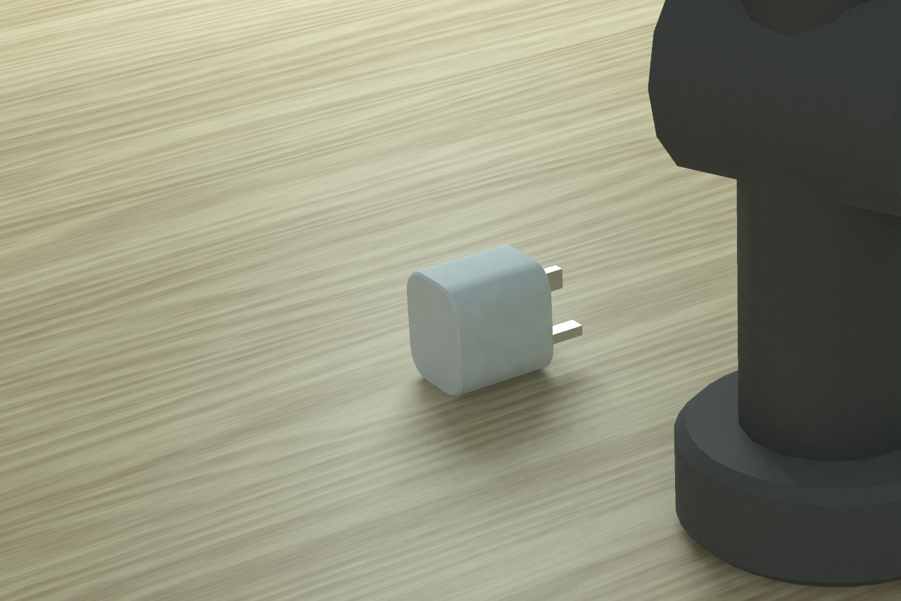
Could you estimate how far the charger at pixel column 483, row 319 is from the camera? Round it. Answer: approximately 88 centimetres
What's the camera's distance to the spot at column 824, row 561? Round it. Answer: approximately 75 centimetres
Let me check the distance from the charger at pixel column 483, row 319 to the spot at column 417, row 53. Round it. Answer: approximately 40 centimetres
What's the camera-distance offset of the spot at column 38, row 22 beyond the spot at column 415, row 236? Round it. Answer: approximately 31 centimetres
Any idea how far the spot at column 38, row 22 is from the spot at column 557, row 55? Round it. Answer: approximately 30 centimetres
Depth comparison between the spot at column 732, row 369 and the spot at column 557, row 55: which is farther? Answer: the spot at column 557, row 55
